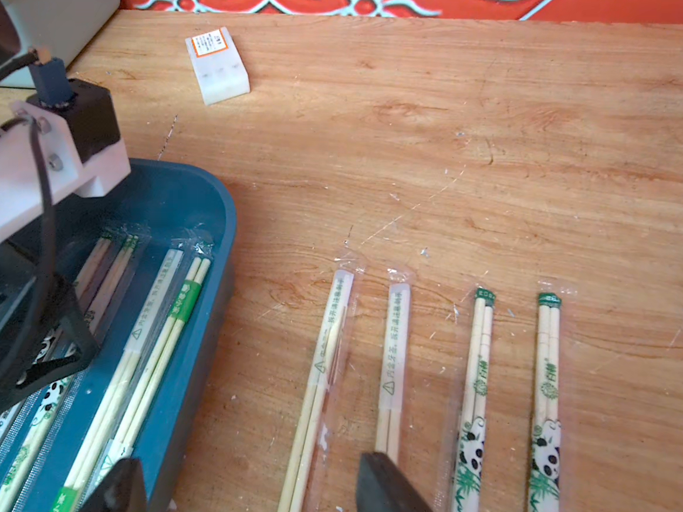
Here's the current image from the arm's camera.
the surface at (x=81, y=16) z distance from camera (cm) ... 40
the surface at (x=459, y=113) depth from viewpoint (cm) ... 37
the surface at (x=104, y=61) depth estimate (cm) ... 41
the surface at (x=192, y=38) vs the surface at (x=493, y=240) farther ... surface at (x=192, y=38)
